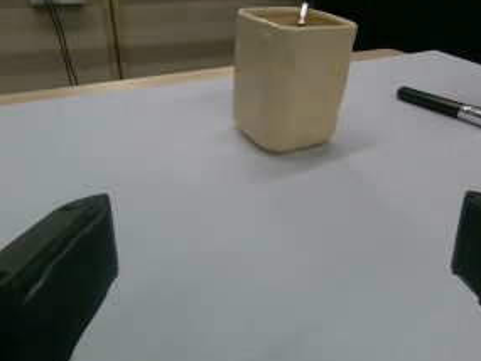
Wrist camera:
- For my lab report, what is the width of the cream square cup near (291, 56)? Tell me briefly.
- I'd say 9.5 cm.
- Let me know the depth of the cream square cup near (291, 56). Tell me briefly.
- I'd say 27.4 cm.
